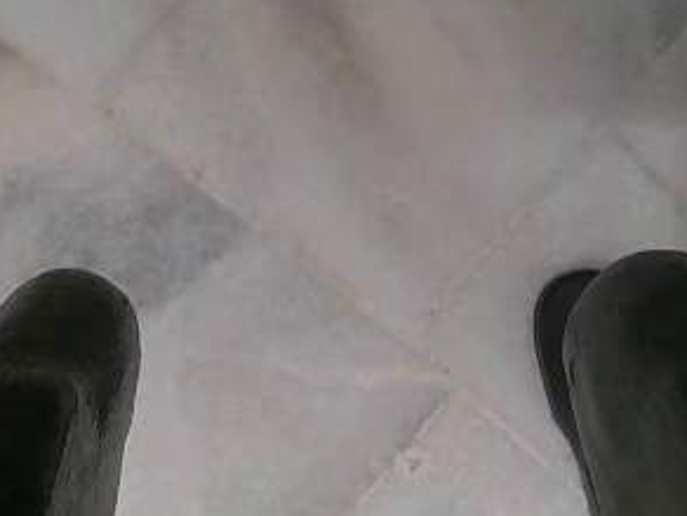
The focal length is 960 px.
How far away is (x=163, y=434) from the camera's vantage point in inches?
24.70

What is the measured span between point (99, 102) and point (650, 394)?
0.582 meters

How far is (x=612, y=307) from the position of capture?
0.098m

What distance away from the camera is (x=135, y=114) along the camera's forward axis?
0.622 m

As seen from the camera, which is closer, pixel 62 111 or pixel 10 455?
pixel 10 455

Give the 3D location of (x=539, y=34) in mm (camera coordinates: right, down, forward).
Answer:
(118, -136, 595)

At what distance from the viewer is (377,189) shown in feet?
1.987

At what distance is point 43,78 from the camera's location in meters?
0.628

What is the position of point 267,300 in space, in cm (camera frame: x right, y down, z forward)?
(-5.0, 2.7, 61.6)

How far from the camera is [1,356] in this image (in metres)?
0.081

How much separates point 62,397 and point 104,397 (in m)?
0.013

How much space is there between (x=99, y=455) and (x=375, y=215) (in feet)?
1.720

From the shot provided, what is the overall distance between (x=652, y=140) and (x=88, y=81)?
357 mm

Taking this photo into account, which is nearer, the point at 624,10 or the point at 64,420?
the point at 64,420

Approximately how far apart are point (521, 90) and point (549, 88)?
0.055 ft

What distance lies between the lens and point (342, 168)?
0.608 meters

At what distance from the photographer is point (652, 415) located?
84mm

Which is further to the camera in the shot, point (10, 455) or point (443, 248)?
point (443, 248)

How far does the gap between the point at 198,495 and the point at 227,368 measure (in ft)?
0.287

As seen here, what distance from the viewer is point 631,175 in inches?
23.18

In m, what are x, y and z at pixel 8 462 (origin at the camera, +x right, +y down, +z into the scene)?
(-0.024, 0.014, 0.066)
